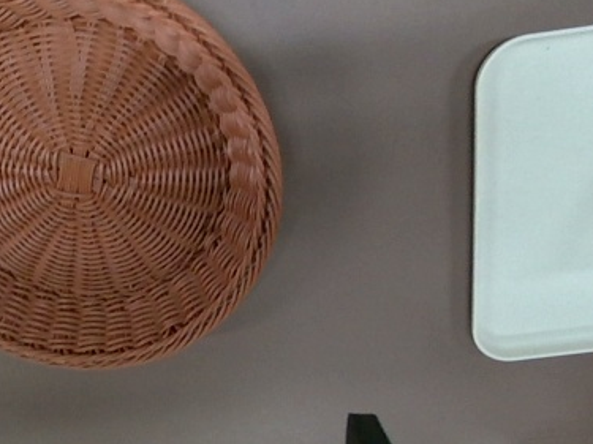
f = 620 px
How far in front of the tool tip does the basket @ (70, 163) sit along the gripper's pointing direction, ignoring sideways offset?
29.8 centimeters
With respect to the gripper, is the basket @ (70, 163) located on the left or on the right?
left
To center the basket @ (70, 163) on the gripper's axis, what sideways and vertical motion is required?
9.3 centimeters to the left, 5.0 centimeters up
